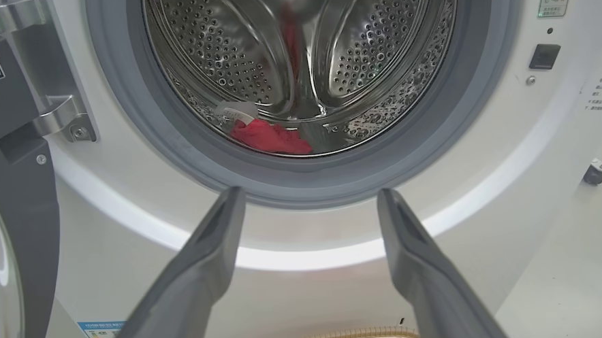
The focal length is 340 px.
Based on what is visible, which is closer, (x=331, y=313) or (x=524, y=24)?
(x=524, y=24)

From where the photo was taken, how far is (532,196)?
12.87 inches

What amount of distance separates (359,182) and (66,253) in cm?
28.4

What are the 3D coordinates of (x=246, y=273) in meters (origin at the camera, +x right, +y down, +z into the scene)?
(-0.057, 0.110, 0.365)

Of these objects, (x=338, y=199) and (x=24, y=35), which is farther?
(x=338, y=199)

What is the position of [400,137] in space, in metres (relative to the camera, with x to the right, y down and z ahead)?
(0.097, -0.031, 0.324)

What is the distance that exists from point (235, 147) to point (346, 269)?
0.178 meters

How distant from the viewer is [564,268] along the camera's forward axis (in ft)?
2.047

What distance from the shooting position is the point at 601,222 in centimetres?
71.6

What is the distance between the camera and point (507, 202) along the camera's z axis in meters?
0.328

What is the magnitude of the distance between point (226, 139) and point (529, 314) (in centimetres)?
57.2

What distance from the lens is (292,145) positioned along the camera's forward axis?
1.188ft

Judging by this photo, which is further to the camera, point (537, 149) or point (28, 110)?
point (537, 149)

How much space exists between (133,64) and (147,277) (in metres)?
0.223

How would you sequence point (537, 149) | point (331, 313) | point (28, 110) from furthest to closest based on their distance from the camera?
point (331, 313)
point (537, 149)
point (28, 110)

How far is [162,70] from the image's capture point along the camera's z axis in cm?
27.4

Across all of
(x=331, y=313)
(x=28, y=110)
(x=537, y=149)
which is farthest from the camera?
(x=331, y=313)

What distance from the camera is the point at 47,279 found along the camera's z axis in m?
0.245

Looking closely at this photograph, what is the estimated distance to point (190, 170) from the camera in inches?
11.62

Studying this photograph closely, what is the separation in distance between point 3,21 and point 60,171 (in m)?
0.124

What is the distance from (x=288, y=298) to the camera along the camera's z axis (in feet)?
1.317

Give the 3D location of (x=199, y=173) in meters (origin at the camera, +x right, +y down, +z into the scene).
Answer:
(-0.089, 0.004, 0.299)

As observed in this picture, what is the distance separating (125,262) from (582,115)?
1.440ft
